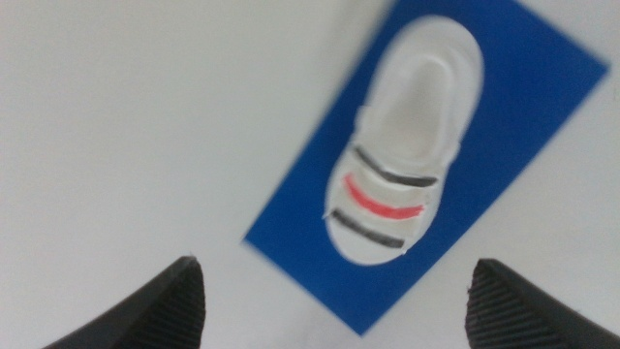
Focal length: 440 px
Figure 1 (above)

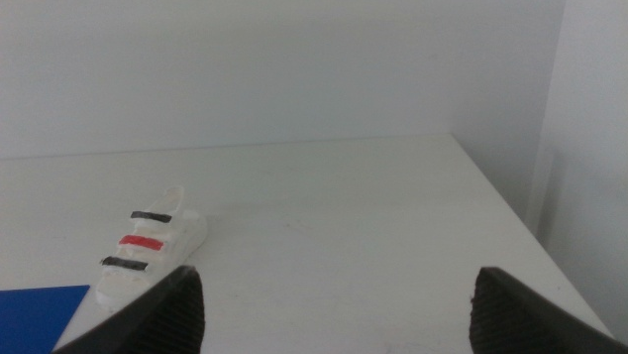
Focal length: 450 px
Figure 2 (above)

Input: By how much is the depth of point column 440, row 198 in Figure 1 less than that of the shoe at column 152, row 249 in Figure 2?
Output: 0.134 metres
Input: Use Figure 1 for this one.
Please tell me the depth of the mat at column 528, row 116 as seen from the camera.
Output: around 0.225 metres
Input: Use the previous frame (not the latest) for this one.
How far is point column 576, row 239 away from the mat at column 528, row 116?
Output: around 0.073 metres
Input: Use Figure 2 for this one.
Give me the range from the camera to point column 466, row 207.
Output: around 0.485 metres
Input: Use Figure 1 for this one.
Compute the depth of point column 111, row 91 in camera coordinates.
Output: around 0.278 metres
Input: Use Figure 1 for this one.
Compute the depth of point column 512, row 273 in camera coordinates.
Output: around 0.108 metres
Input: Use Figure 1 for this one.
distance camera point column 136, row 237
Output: around 0.305 metres
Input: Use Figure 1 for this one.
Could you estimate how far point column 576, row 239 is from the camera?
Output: around 0.237 metres
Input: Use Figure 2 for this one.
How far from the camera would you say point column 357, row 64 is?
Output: around 0.627 metres
